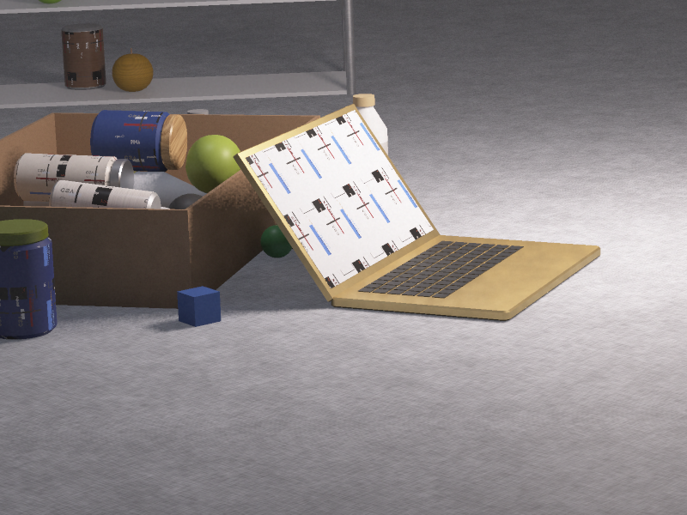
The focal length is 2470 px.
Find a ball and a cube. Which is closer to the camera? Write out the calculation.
Ball: at (275, 242), depth ≈ 313.8 cm
Cube: at (198, 306), depth ≈ 284.8 cm
Comparison: 284.8 < 313.8
Answer: cube
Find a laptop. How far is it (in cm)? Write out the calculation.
Location: (389, 231)
Edges: (246, 149), (522, 309)
Apparent size = √((522 - 246)² + (309 - 149)²) = 319 px
Actual size ≈ 38.4 cm
Distance = focal length × actual size / apparent size = 2470 × 38.4 / 319 = 297.3 cm
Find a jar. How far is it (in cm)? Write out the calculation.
Location: (80, 169)
Edges: (14, 177), (133, 177)
Apparent size = 133 - 14 = 119 px
Actual size ≈ 15.8 cm
Distance = focal length × actual size / apparent size = 2470 × 15.8 / 119 = 327.9 cm
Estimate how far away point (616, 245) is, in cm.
316.2
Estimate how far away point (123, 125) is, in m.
3.314
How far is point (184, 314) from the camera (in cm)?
286.5
